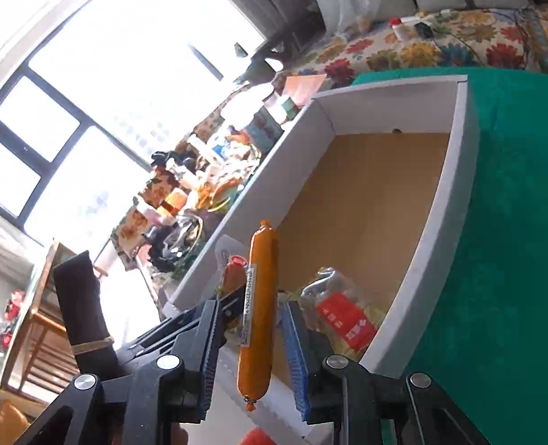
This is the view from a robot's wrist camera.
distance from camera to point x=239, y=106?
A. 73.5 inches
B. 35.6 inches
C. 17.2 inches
B
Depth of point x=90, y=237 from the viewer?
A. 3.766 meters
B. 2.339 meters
B
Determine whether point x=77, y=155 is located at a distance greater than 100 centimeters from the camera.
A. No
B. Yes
B
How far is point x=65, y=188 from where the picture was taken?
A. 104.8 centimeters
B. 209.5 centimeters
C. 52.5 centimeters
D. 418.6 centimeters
B
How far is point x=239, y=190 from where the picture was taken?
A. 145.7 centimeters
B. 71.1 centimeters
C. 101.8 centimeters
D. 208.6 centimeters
B
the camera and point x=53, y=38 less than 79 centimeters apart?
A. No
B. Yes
A
